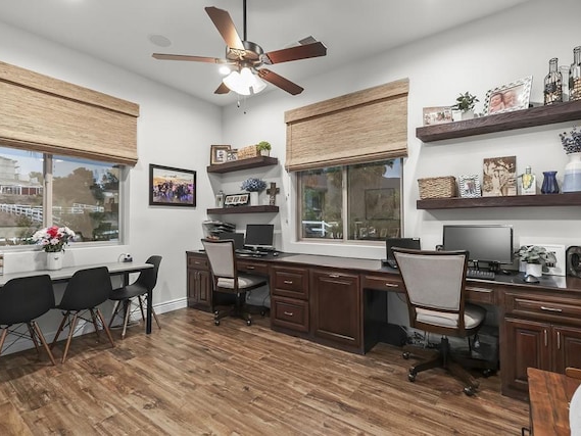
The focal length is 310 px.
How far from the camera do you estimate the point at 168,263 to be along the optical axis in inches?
179

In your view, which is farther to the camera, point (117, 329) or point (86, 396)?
point (117, 329)

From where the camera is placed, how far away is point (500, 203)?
2608 mm

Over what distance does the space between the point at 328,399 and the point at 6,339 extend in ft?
10.4

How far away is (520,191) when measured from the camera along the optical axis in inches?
103

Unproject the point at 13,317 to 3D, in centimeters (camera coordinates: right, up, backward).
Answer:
(-225, -80, -261)

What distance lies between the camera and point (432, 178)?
9.87 ft

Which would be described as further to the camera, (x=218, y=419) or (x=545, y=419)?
(x=218, y=419)

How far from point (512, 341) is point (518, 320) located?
6.5 inches

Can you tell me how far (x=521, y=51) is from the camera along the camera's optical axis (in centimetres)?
270

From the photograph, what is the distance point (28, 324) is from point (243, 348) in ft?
6.22

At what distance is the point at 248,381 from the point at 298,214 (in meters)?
2.36

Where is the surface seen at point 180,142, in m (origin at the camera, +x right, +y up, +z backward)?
(-1.63, 1.12, -4.68)

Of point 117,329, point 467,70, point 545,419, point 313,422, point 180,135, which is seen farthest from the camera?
point 180,135

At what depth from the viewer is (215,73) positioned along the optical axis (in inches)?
161

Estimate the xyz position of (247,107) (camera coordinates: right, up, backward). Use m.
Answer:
(-0.67, 1.73, -4.91)

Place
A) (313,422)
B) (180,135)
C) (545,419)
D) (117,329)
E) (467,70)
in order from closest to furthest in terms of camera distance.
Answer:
(545,419) < (313,422) < (467,70) < (117,329) < (180,135)

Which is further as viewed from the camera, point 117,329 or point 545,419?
point 117,329

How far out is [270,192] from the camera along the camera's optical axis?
453 centimetres

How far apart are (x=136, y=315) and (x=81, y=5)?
11.1ft

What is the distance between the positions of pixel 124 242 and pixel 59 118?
158 cm

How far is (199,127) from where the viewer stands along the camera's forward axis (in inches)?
195

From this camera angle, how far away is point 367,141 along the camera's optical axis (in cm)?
361
